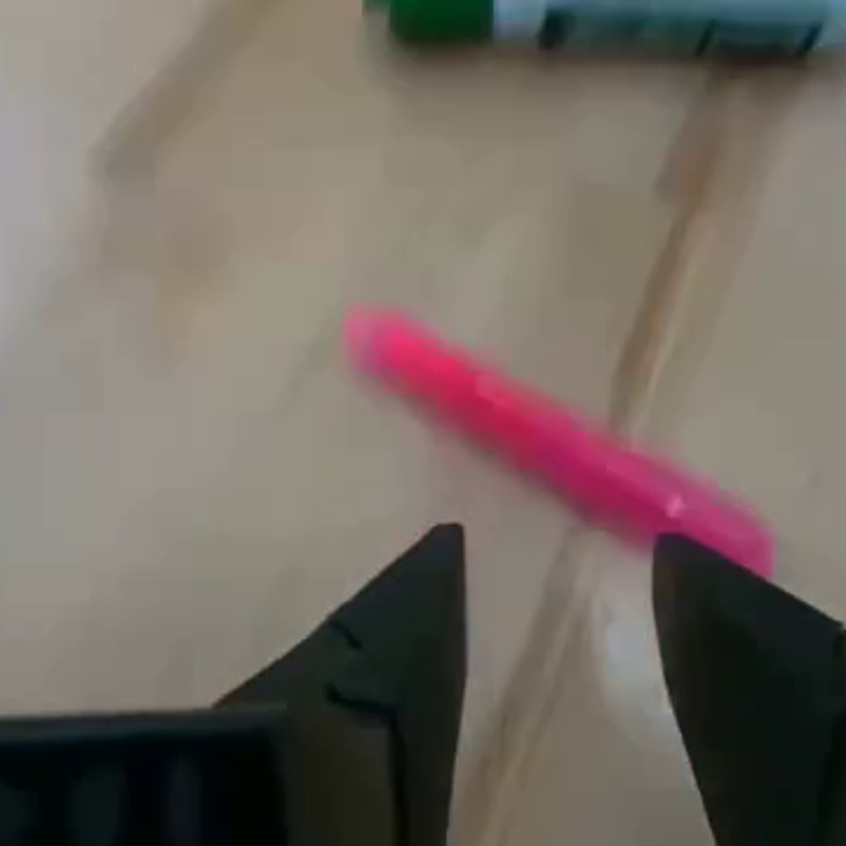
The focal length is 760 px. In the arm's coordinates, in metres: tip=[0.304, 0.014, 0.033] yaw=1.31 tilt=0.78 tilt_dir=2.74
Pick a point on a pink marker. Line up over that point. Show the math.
Pink marker: at (551, 447)
Going straight down, the gripper lands at: (535, 603)
Offset right in the picture: about 0.002 m
Offset up in the picture: about 0.025 m
Picture right, in the arm's axes = (cos(yaw), sin(yaw)) = (cos(1.31), sin(1.31)) = (0.258, 0.966)
Picture up, in the arm's axes = (-sin(yaw), cos(yaw)) = (-0.966, 0.258)
Move = offset right * picture right + offset up * picture up = 0.002 * (0.258, 0.966) + 0.025 * (-0.966, 0.258) = (-0.024, 0.008) m
New position = tip + move = (0.304, 0.014) + (-0.024, 0.008) = (0.280, 0.022) m
Length of the move = sqrt((-0.024)^2 + 0.008^2) = 0.025 m
Lined up before moving (within 0.02 m)? 0.025 >= 0.02, so no
